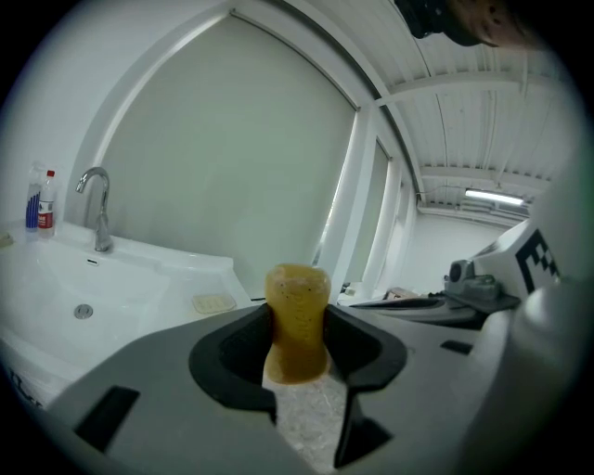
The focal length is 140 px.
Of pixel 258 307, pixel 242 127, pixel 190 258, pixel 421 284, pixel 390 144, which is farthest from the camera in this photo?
pixel 421 284

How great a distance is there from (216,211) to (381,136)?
2.16 m

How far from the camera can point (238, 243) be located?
0.78 meters

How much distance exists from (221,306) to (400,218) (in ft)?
9.96

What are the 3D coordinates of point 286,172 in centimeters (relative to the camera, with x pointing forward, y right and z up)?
(87.9, -7.5, 43.5)

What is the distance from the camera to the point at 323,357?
3.22 inches

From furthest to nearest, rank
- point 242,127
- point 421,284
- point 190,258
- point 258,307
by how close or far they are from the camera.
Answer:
point 421,284 → point 242,127 → point 190,258 → point 258,307

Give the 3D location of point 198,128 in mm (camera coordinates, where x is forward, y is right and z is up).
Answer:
(503, -495, 543)

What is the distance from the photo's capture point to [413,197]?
254.1cm

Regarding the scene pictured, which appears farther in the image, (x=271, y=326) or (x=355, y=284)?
(x=355, y=284)

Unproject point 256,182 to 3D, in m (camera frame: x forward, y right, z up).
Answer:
(0.773, -0.241, 0.324)

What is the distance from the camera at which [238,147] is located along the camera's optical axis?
659 millimetres

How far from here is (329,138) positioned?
105.7 cm

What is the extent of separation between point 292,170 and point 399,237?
2.45 meters

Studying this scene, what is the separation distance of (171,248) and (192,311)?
0.48 meters

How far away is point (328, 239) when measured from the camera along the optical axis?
120.7 centimetres

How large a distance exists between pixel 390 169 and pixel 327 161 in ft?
4.88

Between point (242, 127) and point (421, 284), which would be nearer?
point (242, 127)

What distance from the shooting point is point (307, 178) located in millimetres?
1000

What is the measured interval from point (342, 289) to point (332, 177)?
1421 mm

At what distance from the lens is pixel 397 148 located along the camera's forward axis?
1635 millimetres

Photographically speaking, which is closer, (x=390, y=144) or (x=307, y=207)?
(x=307, y=207)

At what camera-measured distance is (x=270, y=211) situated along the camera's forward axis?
87.0 cm
